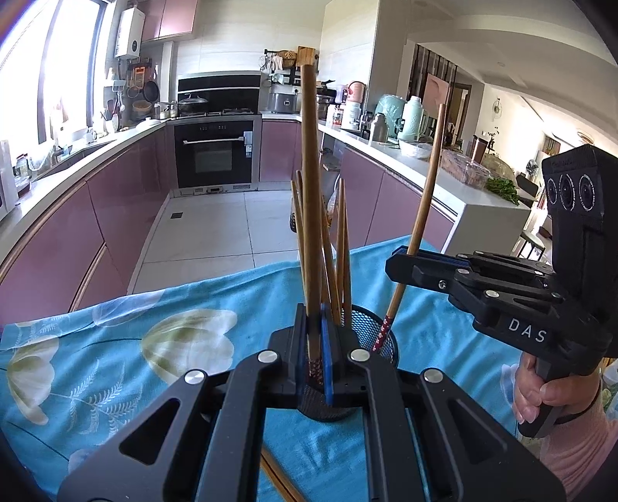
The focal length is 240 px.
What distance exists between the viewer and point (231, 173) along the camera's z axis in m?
2.147

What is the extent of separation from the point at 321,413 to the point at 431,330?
0.205 metres

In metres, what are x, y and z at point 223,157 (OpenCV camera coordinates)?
(-0.831, -0.868, 2.020)

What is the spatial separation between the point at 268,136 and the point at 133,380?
220.7 cm

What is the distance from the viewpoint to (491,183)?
2.496 ft

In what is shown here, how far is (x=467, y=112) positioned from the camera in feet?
10.457

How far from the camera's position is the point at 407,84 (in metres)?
2.534

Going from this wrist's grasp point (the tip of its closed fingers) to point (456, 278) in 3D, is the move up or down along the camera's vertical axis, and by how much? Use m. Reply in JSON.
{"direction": "up", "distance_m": 0.019}

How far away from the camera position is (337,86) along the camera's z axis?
62.95 inches

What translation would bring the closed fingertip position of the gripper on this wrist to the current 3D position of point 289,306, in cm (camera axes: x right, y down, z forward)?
(-3.0, 4.2, 18.5)

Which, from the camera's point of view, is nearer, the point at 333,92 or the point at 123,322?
the point at 123,322

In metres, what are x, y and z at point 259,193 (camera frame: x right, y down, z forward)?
(-0.521, -0.564, 2.312)

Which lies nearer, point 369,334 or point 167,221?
point 369,334

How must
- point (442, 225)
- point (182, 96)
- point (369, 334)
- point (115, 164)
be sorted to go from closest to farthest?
point (369, 334) < point (442, 225) < point (115, 164) < point (182, 96)

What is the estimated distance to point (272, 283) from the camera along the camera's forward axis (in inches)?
13.39

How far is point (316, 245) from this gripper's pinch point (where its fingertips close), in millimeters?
43

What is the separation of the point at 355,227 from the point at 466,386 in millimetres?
1034

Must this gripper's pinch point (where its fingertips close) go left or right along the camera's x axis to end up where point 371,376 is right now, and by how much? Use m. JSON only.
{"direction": "right", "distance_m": 0.020}

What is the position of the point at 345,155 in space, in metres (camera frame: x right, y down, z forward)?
(0.189, -0.511, 1.224)

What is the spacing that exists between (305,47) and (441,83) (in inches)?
87.54

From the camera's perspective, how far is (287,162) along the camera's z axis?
7.421 ft

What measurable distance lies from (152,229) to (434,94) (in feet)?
13.167

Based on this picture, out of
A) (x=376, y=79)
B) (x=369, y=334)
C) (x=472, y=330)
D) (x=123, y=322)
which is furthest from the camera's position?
(x=376, y=79)

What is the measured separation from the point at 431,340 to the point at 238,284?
0.288 meters

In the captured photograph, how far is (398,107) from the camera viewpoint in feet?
4.162

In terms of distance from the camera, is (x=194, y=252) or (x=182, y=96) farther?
(x=182, y=96)

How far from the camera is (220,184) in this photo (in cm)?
217.3
